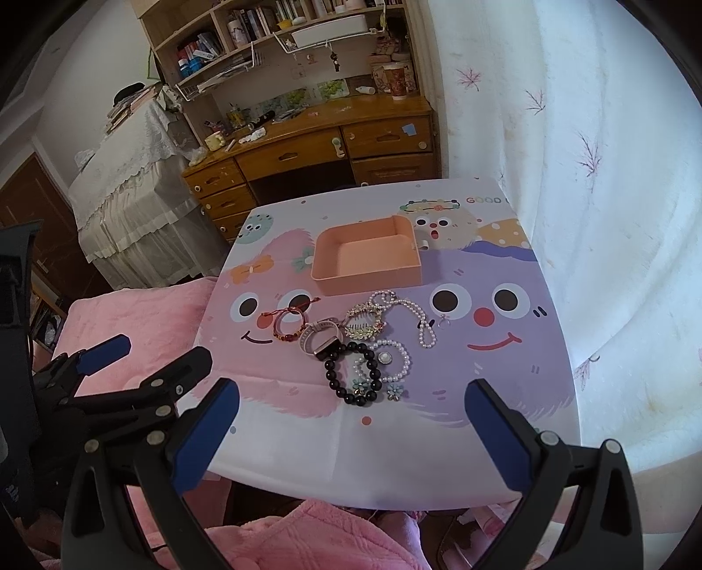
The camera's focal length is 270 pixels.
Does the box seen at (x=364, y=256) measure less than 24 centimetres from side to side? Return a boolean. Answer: True
